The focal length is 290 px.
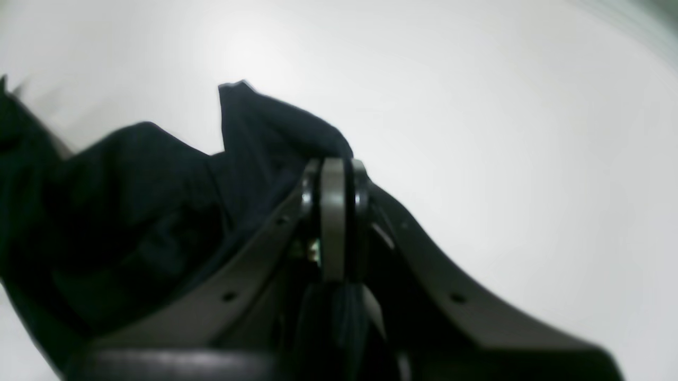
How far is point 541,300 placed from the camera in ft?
0.774

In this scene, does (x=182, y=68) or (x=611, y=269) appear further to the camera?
(x=182, y=68)

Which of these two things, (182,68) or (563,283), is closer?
(563,283)

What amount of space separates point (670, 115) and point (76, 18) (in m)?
0.687

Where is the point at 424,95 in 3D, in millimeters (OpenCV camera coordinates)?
(85, -96, 293)

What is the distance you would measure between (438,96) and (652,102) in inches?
7.93

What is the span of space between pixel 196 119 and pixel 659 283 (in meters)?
0.450

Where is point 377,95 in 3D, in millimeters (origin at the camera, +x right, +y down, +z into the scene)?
(38, -98, 297)

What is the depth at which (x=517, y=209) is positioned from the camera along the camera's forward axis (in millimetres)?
256

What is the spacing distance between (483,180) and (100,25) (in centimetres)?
49.3

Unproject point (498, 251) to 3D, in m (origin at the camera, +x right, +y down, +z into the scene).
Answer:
(0.135, 0.052, 0.249)

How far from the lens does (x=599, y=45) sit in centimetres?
29.1

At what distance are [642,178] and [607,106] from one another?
7.4 cm

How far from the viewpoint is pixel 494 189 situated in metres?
0.263

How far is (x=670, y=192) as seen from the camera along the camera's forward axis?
25.0cm

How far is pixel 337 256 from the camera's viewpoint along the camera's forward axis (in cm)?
9.7

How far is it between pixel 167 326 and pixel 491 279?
0.834 ft

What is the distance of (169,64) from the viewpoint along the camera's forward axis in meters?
0.336

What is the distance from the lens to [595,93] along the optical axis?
0.913 feet

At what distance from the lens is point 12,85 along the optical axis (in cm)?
34.8
